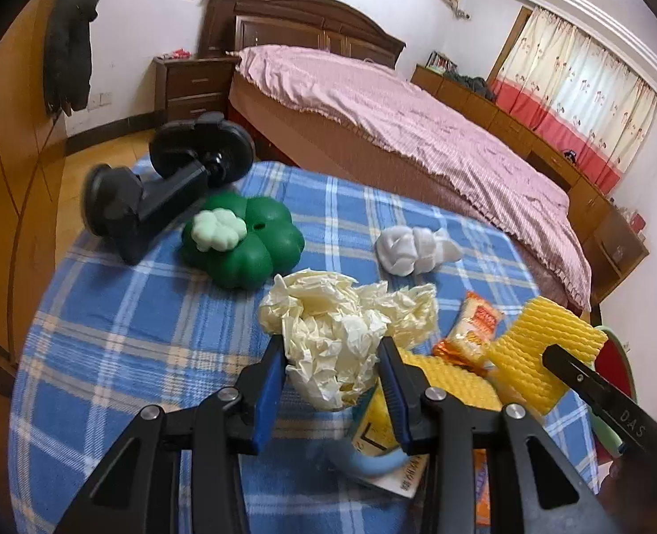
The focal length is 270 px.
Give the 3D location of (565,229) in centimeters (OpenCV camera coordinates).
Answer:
(81.5, -13.7, 67.0)

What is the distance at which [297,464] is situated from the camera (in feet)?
0.40

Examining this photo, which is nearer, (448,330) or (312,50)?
(448,330)

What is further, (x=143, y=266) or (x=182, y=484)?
(x=143, y=266)

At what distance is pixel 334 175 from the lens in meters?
1.01

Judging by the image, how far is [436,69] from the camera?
100.31 inches

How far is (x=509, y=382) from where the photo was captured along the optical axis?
0.506 feet

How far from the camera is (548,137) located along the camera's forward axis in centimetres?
203.7

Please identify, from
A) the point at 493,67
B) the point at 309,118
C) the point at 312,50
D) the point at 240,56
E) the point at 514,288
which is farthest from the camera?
the point at 493,67

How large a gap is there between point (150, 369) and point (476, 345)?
0.23 metres

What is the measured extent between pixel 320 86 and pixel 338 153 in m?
0.39

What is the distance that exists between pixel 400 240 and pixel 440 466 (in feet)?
0.66

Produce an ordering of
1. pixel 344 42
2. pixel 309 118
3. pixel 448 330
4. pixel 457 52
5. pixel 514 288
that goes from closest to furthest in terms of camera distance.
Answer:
pixel 448 330
pixel 514 288
pixel 309 118
pixel 344 42
pixel 457 52

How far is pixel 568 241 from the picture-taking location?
62.3 centimetres

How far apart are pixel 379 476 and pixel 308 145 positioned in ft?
3.68

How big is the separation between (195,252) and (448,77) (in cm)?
349.4

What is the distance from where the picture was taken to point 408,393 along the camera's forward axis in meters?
0.08

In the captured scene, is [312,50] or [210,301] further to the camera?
[312,50]

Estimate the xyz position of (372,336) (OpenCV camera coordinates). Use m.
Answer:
(0.019, 0.030, 0.115)

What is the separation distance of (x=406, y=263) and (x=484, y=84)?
3.38 meters

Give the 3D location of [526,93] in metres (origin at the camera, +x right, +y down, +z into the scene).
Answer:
(2.172, -1.948, 1.948)

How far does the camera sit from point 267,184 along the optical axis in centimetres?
28.2

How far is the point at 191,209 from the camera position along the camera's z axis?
0.741 ft
